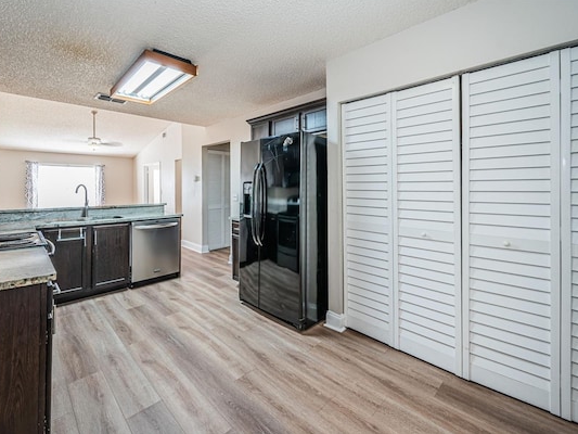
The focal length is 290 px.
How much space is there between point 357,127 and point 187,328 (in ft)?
7.71

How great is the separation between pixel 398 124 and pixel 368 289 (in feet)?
4.46

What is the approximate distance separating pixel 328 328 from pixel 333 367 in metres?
0.60

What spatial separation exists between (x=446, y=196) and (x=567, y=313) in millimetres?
892

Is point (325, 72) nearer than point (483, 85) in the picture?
No

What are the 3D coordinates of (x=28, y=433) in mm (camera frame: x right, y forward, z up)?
(-1138, 1237, -945)

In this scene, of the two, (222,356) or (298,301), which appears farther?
(298,301)

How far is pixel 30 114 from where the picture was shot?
5.30 m

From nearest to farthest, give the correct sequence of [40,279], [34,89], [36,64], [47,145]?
[40,279]
[36,64]
[34,89]
[47,145]

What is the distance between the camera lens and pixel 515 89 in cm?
178

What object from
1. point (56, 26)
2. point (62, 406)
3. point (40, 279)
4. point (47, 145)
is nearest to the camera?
point (40, 279)

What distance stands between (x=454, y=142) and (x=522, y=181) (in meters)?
0.45

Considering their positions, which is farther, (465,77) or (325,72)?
(325,72)

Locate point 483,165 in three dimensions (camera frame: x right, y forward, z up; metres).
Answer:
(1.23, 1.90, 0.33)

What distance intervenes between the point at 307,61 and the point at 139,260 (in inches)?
119

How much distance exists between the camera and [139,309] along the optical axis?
301 cm

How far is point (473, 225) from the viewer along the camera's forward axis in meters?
1.96

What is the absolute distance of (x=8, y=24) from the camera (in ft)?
6.42

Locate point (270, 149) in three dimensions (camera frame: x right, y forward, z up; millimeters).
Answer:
(-183, 2811, 653)

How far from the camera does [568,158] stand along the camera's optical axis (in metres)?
1.62

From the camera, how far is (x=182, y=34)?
2.15m

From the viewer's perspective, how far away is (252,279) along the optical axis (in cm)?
308

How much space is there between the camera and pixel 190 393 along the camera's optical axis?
5.95 ft
